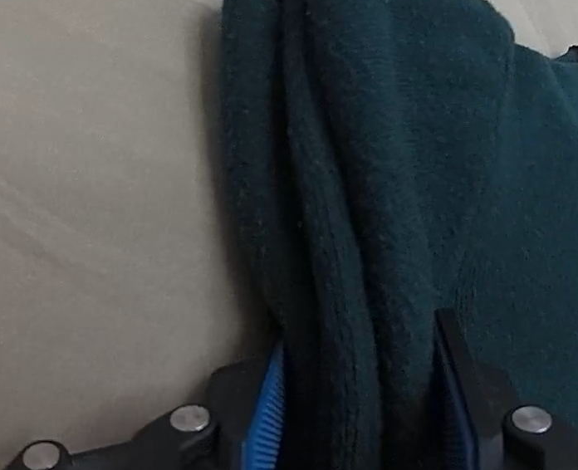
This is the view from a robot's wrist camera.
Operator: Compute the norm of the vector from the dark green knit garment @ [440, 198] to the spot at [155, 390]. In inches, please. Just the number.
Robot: 3.5
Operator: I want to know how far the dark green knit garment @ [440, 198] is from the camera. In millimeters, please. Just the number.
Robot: 136
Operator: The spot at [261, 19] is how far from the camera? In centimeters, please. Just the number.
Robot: 14.2
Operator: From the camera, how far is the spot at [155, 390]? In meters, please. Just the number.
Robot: 0.117
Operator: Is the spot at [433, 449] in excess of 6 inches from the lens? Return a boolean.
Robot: False
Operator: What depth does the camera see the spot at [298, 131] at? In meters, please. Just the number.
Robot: 0.126
